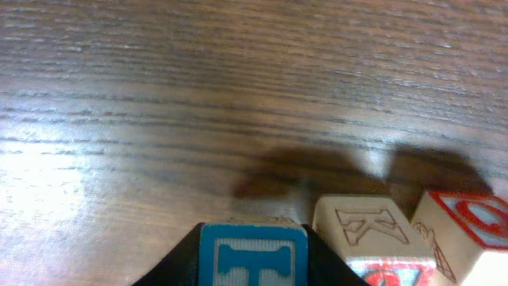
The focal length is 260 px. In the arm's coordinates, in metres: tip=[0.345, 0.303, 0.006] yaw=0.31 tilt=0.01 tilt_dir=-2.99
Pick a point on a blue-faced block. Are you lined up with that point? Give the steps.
Blue-faced block: pixel (252, 254)
Going straight down, the gripper lands at: (251, 213)
Gap right in the picture ≈ 0.000 m
Gap up in the picture ≈ 0.014 m (as if seen from straight overhead; perspective puts the point's pixel below the landing spot)
Picture right, in the arm's axes = (cos(yaw), sin(yaw)) = (cos(0.31), sin(0.31)) = (0.952, 0.305)
Picture up, in the arm's axes = (-sin(yaw), cos(yaw)) = (-0.305, 0.952)
Move = gap right × picture right + gap up × picture up = 0.000 × (0.952, 0.305) + 0.014 × (-0.305, 0.952) = (-0.004, 0.013) m
Target = tip + move = (0.345, 0.303) + (-0.004, 0.013) = (0.341, 0.316) m
Length of the move = √((-0.004)² + 0.013²) = 0.014 m
Lined up (within 0.02 m)? 0.014 < 0.02, so yes
